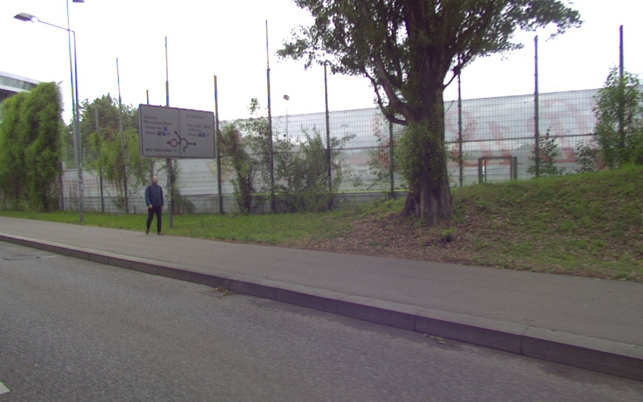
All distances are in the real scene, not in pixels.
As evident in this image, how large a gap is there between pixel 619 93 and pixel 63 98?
27806mm

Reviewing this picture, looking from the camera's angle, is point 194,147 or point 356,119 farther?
point 356,119

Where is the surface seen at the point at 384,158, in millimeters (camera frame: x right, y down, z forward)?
(2450, -1601, 16645)

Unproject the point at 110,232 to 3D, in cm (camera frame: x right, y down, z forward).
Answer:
(-722, 104, 1419)

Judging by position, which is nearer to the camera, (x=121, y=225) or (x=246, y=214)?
(x=121, y=225)

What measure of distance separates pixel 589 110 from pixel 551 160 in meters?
1.97

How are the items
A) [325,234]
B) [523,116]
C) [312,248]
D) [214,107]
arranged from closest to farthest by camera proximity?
[312,248] < [325,234] < [523,116] < [214,107]

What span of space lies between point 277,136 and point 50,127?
1690 cm

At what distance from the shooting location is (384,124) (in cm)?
1653

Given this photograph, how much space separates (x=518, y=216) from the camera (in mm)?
9346

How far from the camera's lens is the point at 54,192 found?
26.4m

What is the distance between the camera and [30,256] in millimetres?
10464

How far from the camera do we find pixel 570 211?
359 inches

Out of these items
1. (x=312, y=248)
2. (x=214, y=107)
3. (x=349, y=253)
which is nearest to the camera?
(x=349, y=253)

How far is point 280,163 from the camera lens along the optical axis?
57.9 ft

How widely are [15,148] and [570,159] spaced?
32.2 m

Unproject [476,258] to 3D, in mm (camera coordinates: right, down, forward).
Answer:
(2646, 947, 7404)

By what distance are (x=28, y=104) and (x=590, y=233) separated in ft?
102

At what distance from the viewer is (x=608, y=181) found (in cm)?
937

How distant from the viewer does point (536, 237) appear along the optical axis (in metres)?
8.35

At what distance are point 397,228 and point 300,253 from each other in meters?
2.48

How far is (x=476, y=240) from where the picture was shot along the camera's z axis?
331 inches

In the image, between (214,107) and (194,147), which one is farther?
(214,107)
